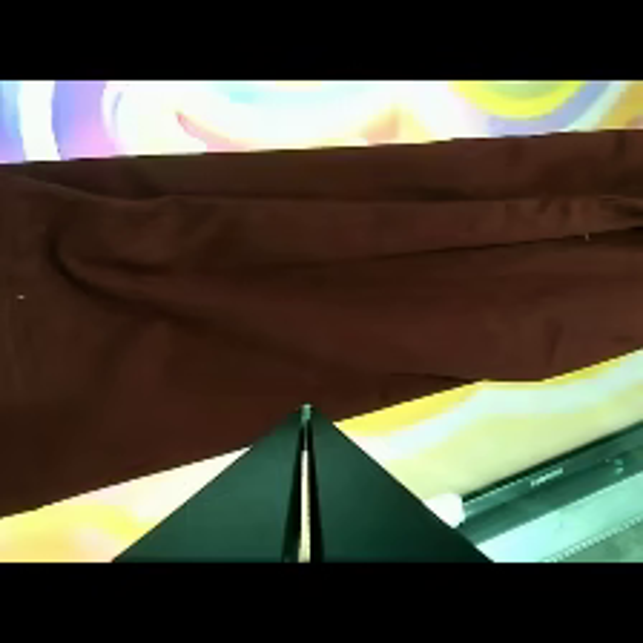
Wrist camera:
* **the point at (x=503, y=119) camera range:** 39.2 cm.
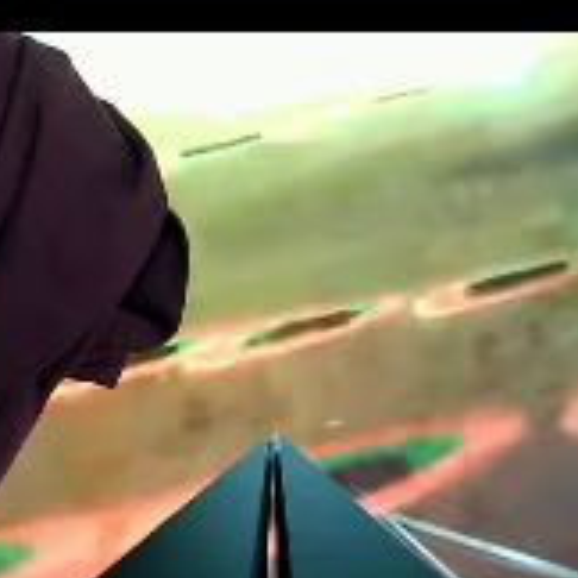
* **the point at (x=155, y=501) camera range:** 38.2 cm.
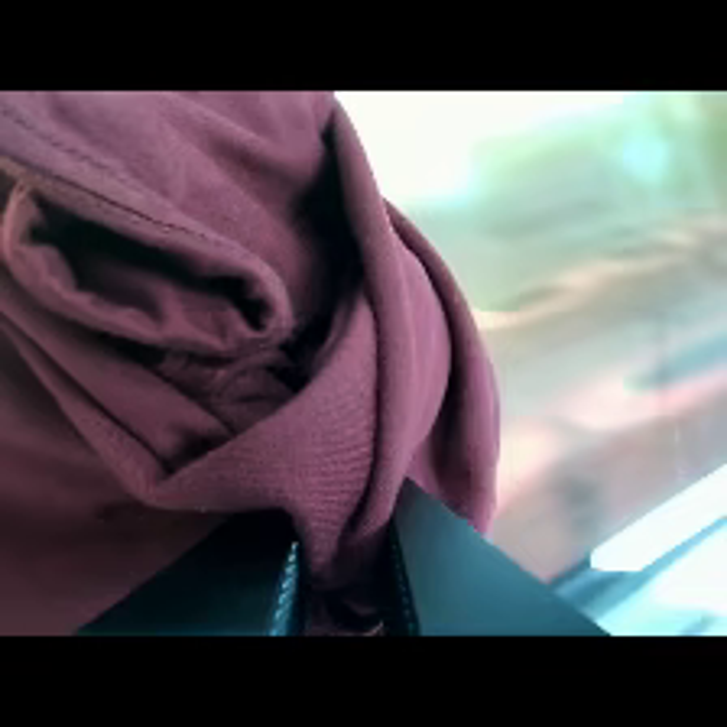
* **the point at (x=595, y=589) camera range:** 44.2 cm.
